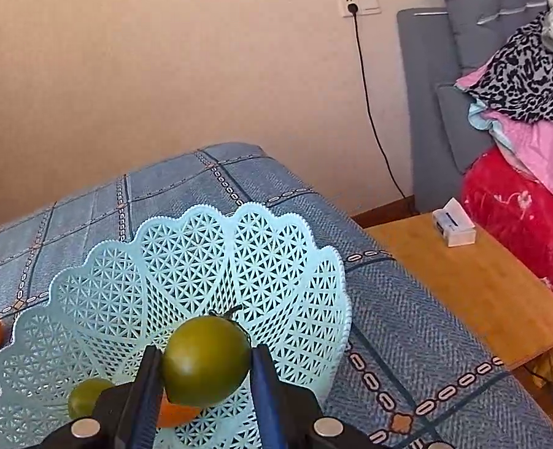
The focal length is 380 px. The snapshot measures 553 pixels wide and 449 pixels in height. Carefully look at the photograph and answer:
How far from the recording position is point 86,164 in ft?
3.62

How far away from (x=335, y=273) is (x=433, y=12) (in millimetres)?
1458

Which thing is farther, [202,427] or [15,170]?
[15,170]

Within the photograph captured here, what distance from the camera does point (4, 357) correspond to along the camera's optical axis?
7.19 inches

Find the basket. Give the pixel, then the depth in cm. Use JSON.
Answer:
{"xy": [272, 248], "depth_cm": 23.8}

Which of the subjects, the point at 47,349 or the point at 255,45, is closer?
the point at 47,349

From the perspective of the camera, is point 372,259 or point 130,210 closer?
point 372,259

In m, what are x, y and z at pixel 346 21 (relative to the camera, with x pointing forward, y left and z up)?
(1.214, -0.280, 0.732)

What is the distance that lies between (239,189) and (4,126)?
100.1cm

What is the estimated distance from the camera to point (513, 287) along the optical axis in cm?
82.0

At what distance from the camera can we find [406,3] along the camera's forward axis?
1253 millimetres

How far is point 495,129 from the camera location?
1105 millimetres

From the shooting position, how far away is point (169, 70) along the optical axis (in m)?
1.08

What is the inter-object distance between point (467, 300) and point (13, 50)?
1437 mm

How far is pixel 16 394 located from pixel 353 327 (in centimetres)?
21.7

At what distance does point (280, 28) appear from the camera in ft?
3.78

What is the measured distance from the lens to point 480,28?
1.12 meters

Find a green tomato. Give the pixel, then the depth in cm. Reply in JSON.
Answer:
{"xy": [205, 368], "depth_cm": 10.4}

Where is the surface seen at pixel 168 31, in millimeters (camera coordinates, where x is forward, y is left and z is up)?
(1033, 307, 609)
